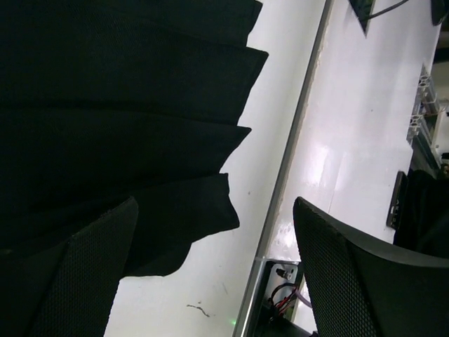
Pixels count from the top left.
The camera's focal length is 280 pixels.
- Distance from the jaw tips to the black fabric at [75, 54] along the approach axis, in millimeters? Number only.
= 83
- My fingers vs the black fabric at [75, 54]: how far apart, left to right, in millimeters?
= left by 89
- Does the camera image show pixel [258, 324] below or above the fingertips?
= below
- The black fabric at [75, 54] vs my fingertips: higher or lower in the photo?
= higher
